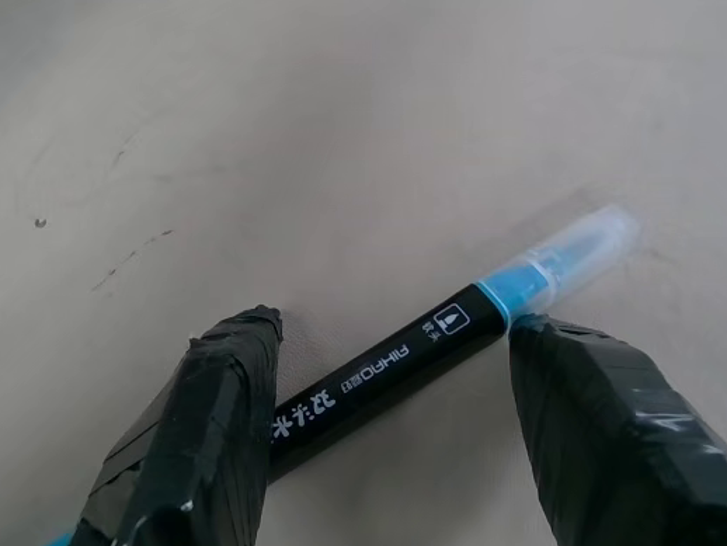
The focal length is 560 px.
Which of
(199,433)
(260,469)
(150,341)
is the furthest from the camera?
(150,341)

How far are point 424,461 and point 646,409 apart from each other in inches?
1.61

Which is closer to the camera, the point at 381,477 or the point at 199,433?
the point at 199,433

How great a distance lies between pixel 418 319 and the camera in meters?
0.10

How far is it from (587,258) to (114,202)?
9.9 cm

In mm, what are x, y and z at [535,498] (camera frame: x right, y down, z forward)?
(29, 38, 93)

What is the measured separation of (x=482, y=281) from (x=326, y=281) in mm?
30

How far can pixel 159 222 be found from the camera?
0.388ft

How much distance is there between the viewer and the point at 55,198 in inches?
4.80

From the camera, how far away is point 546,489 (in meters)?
0.09

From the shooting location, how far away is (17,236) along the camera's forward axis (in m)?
0.12

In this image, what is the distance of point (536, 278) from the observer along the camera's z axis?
0.10 m

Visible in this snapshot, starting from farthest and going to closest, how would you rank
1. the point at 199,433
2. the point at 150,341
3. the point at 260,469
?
1. the point at 150,341
2. the point at 260,469
3. the point at 199,433

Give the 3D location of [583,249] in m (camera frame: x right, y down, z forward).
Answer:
(0.042, -0.004, 0.108)

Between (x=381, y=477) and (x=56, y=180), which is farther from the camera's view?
(x=56, y=180)

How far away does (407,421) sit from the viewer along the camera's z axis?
3.91 inches

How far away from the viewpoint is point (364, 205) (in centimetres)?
11.6

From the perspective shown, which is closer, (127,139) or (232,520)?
(232,520)

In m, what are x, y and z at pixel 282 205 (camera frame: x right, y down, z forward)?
(-0.017, -0.014, 0.117)

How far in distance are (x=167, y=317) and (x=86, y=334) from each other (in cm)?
1.7

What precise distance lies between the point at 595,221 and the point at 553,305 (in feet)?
0.07

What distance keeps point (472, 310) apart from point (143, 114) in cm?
8.8

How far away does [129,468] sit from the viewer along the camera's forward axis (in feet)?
0.20
